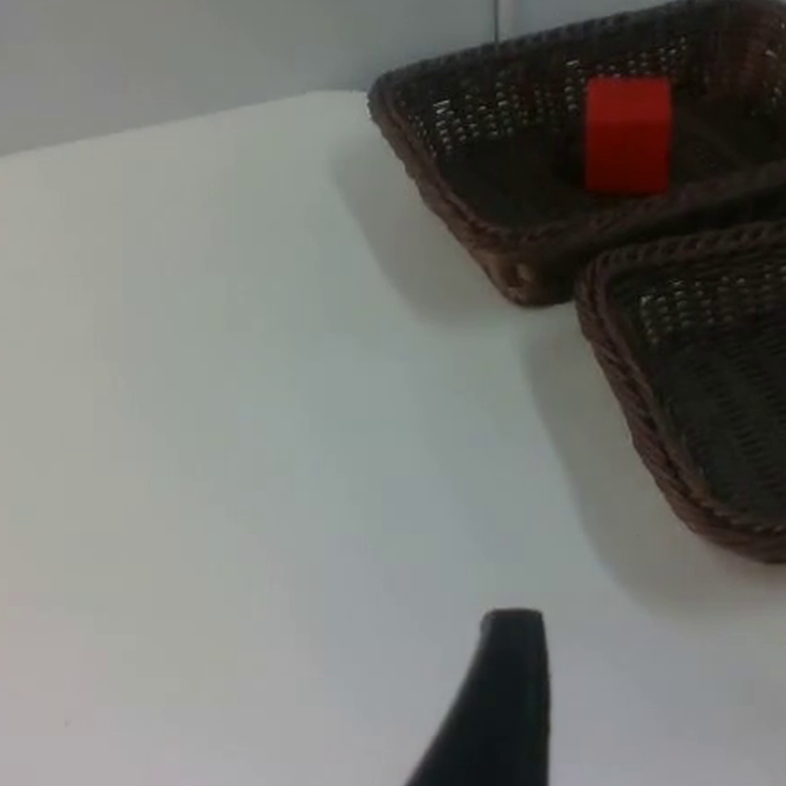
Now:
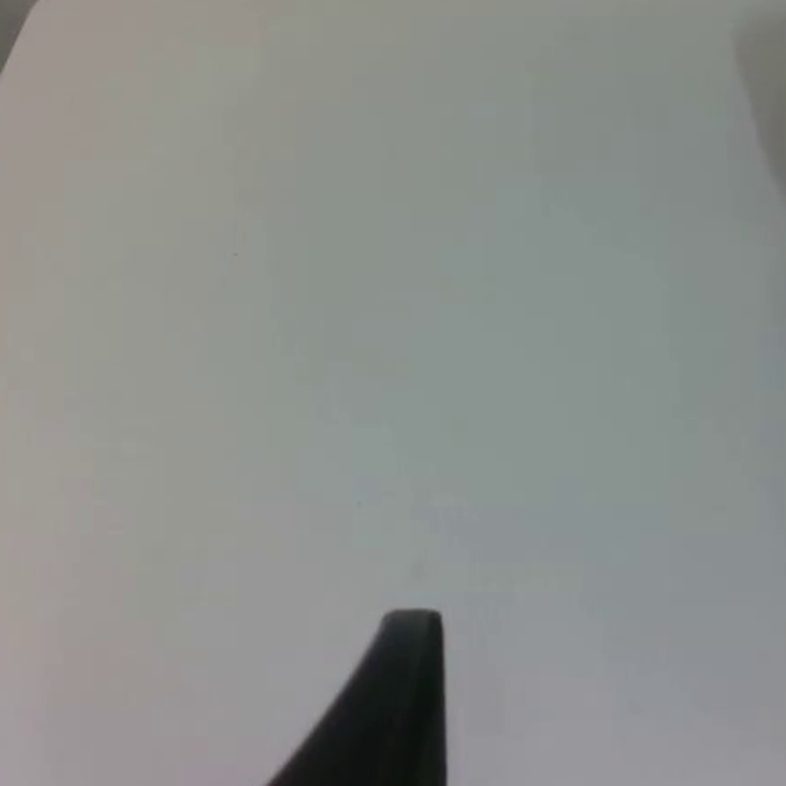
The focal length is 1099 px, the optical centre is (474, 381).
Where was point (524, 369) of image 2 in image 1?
[206, 535]
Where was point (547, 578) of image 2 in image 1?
[274, 738]
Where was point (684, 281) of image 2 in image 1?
[340, 408]
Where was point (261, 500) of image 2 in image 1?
out of view
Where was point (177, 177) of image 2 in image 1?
out of view
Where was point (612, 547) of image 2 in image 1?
[330, 687]
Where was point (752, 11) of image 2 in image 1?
[342, 143]
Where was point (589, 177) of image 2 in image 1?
[227, 329]
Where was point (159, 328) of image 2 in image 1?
out of view
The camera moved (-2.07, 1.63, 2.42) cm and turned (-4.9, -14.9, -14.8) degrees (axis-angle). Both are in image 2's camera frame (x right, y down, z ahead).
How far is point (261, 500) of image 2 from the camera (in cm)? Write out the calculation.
In image 1: out of view, so can't triangulate
Depth ≈ 47.2 cm
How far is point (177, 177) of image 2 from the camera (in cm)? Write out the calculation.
In image 1: out of view, so can't triangulate
Depth ≈ 61.4 cm
